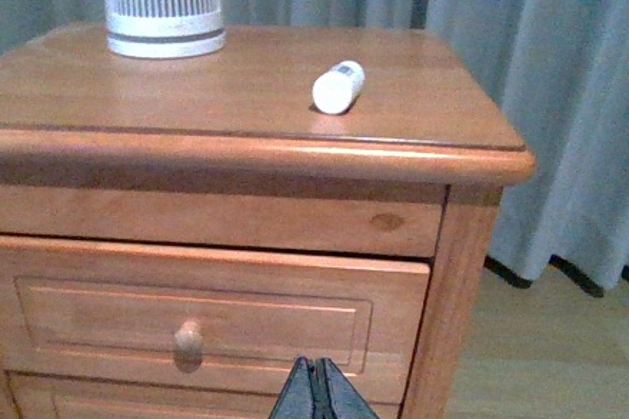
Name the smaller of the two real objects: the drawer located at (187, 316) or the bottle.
the bottle
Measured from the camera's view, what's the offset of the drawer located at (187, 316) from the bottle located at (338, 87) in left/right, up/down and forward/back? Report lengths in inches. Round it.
left 5 inches; down 7 inches; forward 3 inches
